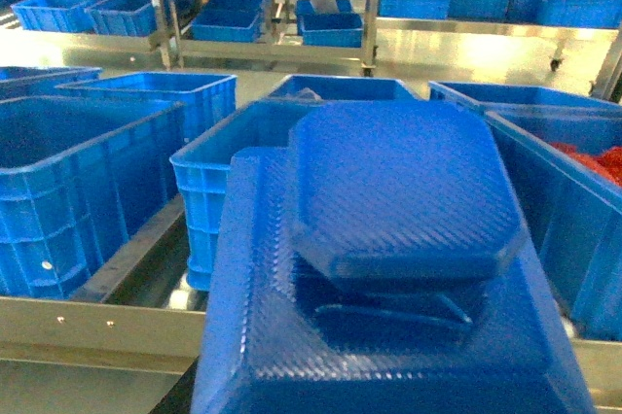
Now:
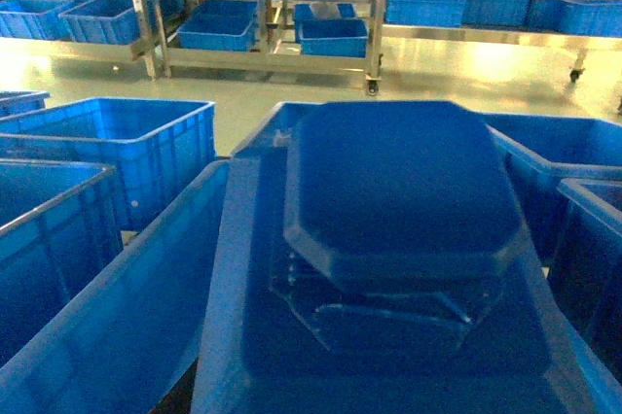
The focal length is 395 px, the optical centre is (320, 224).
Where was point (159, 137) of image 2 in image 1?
[202, 93]
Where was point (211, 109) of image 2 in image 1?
[234, 80]
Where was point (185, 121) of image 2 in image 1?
[218, 86]
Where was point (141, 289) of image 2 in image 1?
[221, 151]
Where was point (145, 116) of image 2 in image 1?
[180, 86]
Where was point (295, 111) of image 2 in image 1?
[301, 82]
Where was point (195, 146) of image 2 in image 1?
[223, 106]
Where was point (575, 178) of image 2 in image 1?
[497, 111]
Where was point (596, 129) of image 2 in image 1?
[539, 94]
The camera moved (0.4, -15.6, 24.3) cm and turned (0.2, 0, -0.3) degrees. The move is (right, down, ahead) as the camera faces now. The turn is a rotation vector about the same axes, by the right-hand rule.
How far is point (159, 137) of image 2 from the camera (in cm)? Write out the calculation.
Match in image 1: (202, 93)
Lens distortion: small
With the camera's turn undone = (202, 93) rotated by (-0.2, 0, 0.3) degrees = (203, 94)
Disparity in x = 203 − 159 = 44 px
Pixels from centre = 203 − 320 = -117 px
Depth = (focal length × move right − pixels from centre × move ahead) / disparity = (395 × 0.4 − (-117) × 24.3) / 44 = (158 − (-2843.1)) / 44 = 3001.1 / 44 = 68.2 cm
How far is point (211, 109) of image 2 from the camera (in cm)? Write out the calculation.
Match in image 1: (234, 80)
Lens distortion: small
With the camera's turn undone = (234, 80) rotated by (-0.2, 0, 0.3) degrees = (235, 81)
Disparity in y = 81 − 109 = -28 px
Pixels from centre = 81 − 224 = -143 px
Depth = (focal length × move down − pixels from centre × move ahead) / disparity = (395 × (-15.6) − (-143) × 24.3) / (-28) = (-6162 − (-3474.9)) / (-28) = -2687.1 / (-28) = 96.0 cm
